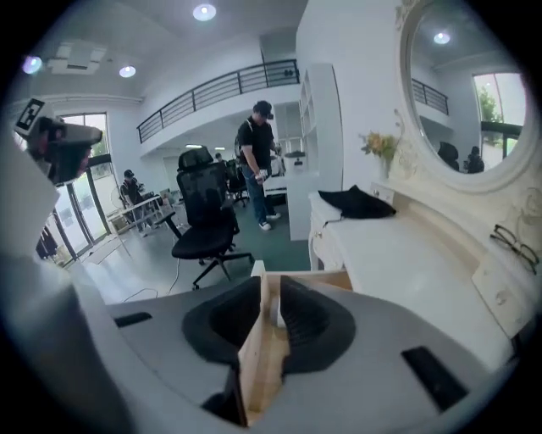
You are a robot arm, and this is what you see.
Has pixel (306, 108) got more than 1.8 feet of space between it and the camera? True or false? True.
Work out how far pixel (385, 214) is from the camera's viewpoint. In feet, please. I'd say 1.1 feet.
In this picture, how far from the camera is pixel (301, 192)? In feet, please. 4.2 feet.
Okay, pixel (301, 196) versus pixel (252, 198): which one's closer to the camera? That's pixel (301, 196).
